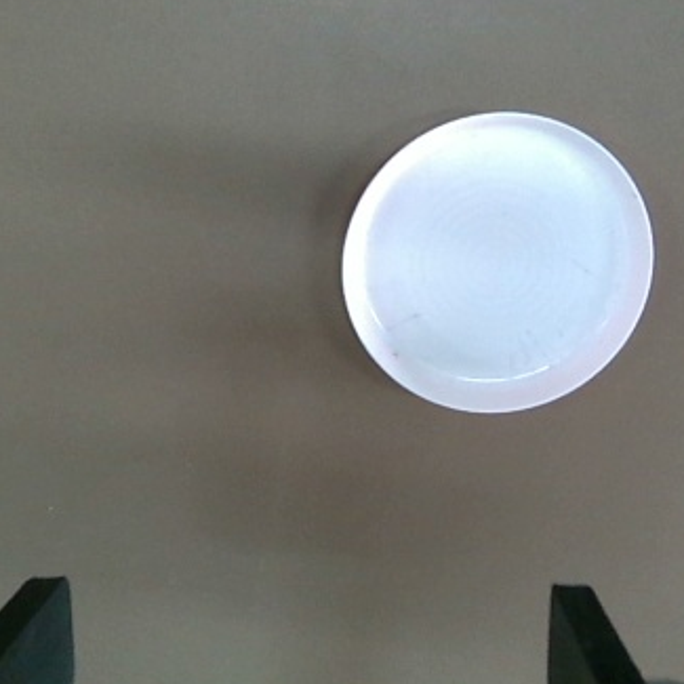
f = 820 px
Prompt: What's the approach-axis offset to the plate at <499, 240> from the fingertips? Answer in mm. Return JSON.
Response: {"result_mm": 335}

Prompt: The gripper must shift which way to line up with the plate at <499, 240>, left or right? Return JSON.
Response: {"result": "right"}

